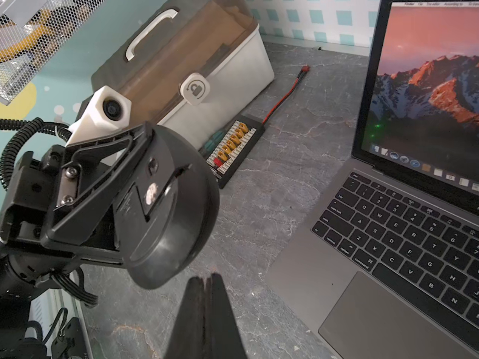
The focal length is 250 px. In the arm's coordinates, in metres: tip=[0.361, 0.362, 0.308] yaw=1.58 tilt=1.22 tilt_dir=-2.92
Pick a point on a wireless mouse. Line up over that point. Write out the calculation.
Wireless mouse: pixel (173, 223)
Going straight down, the gripper lands at: (333, 356)
Offset right in the picture ≈ -0.007 m
Offset up in the picture ≈ 0.023 m
Picture right, in the arm's axes = (cos(yaw), sin(yaw)) = (cos(1.58), sin(1.58)) = (-0.009, 1.000)
Picture up, in the arm's axes = (-sin(yaw), cos(yaw)) = (-1.000, -0.009)
Move = offset right × picture right + offset up × picture up = -0.007 × (-0.009, 1.000) + 0.023 × (-1.000, -0.009) = (-0.023, -0.007) m
Target = tip + move = (0.361, 0.362) + (-0.023, -0.007) = (0.338, 0.355) m
Distance to move = √((-0.023)² + (-0.007)²) = 0.024 m
Lined up before the move (within 0.02 m)? 0.024 ≥ 0.02, so no
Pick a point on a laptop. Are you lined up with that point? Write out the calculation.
Laptop: pixel (436, 246)
Going straight down, the gripper lands at: (333, 356)
Offset right in the picture ≈ 0.137 m
Offset up in the picture ≈ 0.089 m
Picture right, in the arm's axes = (cos(yaw), sin(yaw)) = (cos(1.58), sin(1.58)) = (-0.009, 1.000)
Picture up, in the arm's axes = (-sin(yaw), cos(yaw)) = (-1.000, -0.009)
Move = offset right × picture right + offset up × picture up = 0.137 × (-0.009, 1.000) + 0.089 × (-1.000, -0.009) = (-0.090, 0.136) m
Target = tip + move = (0.361, 0.362) + (-0.090, 0.136) = (0.271, 0.498) m
Distance to move = √((-0.090)² + 0.136²) = 0.163 m
Lined up (within 0.02 m)? 0.163 ≥ 0.02, so no
